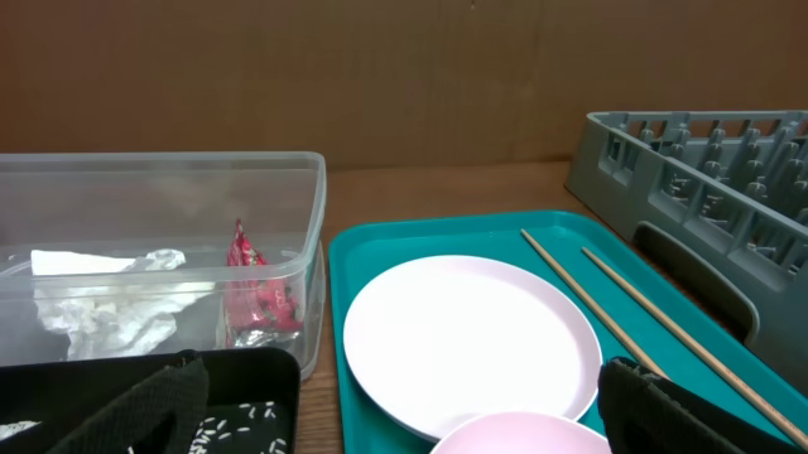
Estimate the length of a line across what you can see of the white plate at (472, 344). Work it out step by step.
True size: about 18.3 cm
Edge pixels: (347, 360), (590, 325)
Size in the image = sqrt((590 - 347)^2 + (360 - 325)^2) = 246 px
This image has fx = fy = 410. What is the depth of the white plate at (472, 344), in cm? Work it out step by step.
Depth = focal length * true size / size in the image = 410 * 18.3 / 246 = 30.5 cm
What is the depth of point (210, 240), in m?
0.402
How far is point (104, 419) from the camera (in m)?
0.063
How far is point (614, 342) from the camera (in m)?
0.324
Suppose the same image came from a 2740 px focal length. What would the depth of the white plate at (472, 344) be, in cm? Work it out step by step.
Depth = focal length * true size / size in the image = 2740 * 18.3 / 246 = 203.8 cm
